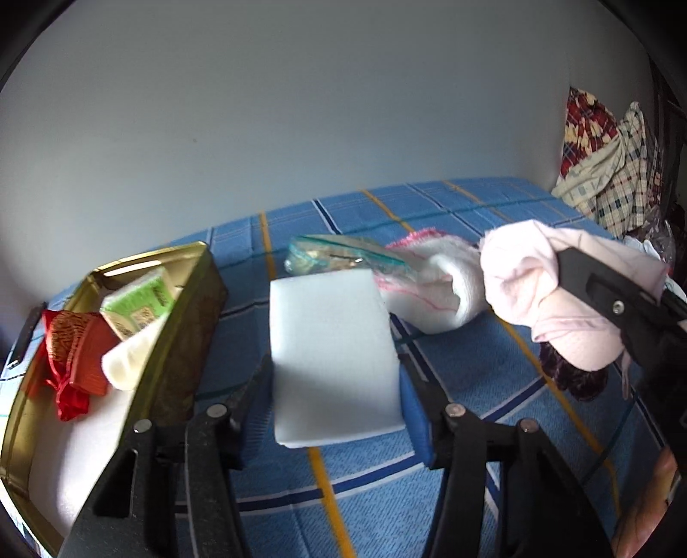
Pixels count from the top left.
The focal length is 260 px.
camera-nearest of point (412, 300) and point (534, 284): Point (534, 284).
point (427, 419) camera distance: 71 millimeters.
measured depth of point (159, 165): 271 millimeters.
